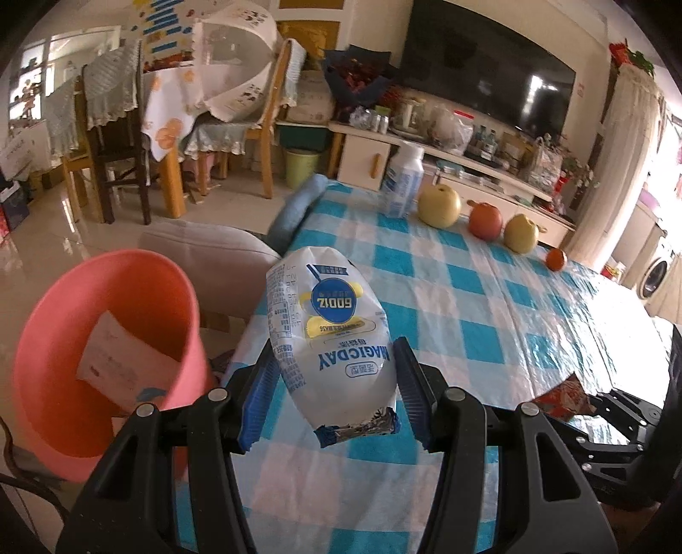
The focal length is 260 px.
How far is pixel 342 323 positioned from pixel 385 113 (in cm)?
151.8

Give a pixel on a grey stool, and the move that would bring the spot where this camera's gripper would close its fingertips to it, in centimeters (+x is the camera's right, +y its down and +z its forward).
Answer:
(204, 251), offset (-17.7, -7.0, 18.6)

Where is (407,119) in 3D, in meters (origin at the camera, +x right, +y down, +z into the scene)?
(0.378, -0.854, 1.186)

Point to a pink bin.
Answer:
[85,353]

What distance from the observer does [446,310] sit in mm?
296

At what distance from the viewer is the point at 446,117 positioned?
1125 mm

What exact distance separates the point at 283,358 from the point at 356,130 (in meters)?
1.391

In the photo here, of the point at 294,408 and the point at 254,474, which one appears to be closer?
the point at 254,474

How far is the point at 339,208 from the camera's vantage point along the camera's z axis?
17.79 inches

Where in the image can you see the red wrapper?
(563,393)

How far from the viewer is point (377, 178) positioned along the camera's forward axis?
1.391 metres

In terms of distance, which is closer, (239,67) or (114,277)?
(114,277)

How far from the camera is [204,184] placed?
1.388 metres

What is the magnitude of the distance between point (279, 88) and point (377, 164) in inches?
26.33

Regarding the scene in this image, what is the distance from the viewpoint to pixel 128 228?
3.459ft

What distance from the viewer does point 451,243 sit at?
1.389 feet

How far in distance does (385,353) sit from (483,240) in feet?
1.499

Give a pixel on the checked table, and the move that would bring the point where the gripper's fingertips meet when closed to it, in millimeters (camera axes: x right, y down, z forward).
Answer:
[490, 307], offset (211, 5, 182)

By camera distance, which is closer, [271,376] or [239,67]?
[271,376]

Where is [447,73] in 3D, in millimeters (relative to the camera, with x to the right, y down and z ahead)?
(669, -1237, 1112)

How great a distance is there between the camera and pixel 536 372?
235 millimetres

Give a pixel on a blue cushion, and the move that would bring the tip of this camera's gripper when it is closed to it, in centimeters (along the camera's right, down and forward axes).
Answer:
(294, 204), offset (-6.8, -15.4, 27.8)
